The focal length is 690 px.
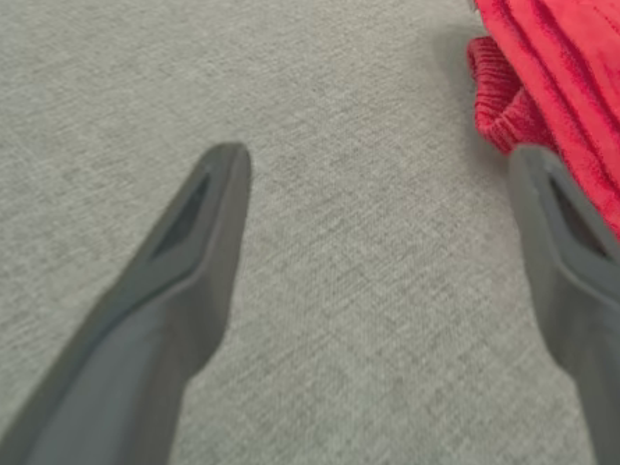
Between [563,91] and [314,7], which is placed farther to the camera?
[314,7]

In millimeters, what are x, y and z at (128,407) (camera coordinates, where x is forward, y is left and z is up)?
(74, 18, -17)

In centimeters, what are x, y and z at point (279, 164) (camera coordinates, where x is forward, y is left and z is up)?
(19.5, 0.8, 1.9)

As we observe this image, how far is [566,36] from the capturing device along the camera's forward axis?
18.0 centimetres

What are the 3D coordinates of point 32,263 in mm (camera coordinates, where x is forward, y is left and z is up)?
(170, 63, -7)

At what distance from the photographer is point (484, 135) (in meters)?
0.20

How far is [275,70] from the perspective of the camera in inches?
9.03

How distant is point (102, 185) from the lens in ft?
0.62

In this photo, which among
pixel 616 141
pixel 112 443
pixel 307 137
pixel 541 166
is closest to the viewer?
pixel 112 443

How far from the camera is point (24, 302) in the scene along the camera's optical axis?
0.16 metres

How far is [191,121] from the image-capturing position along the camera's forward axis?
208 mm

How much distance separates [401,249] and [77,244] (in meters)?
0.08

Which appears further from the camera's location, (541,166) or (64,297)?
(64,297)

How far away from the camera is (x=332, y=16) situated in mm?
256

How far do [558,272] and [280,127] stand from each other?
0.14 meters

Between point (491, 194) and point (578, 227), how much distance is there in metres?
0.11

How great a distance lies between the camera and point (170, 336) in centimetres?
8.2

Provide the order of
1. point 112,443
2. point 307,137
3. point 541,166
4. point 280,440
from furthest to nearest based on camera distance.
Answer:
1. point 307,137
2. point 280,440
3. point 541,166
4. point 112,443

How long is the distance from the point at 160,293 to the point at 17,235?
0.11 metres

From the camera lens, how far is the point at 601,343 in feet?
0.24

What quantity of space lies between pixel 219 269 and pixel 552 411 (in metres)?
0.09

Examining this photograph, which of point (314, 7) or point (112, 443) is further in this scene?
point (314, 7)

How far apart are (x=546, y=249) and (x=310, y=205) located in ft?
0.35
